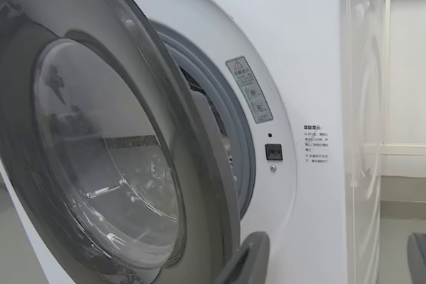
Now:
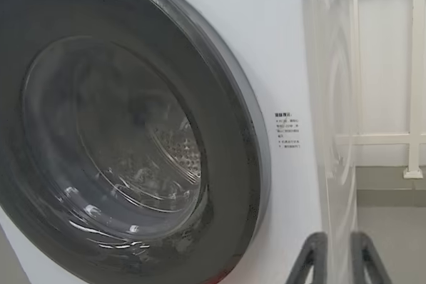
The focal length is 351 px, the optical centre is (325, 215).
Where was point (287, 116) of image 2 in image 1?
[317, 129]
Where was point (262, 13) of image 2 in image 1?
[296, 20]
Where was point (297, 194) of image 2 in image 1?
[322, 211]
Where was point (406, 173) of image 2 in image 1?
out of view
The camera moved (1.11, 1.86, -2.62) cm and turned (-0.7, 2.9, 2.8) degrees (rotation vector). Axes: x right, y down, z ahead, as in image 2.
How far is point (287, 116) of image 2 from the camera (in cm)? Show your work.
In image 1: (317, 129)
Lens distortion: small
Without the rotation = (317, 129) rotated by (0.7, -2.9, -2.8) degrees = (295, 125)
Shift in y = 125 - 116 = 9 px, too small to triangulate
Depth by eye ≈ 43.6 cm
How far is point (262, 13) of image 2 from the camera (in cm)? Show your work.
In image 1: (296, 20)
Lens distortion: small
Without the rotation = (296, 20) rotated by (0.7, -2.9, -2.8) degrees = (268, 15)
Shift in x = 268 - 262 = 6 px, too small to triangulate
Depth by eye ≈ 38.8 cm
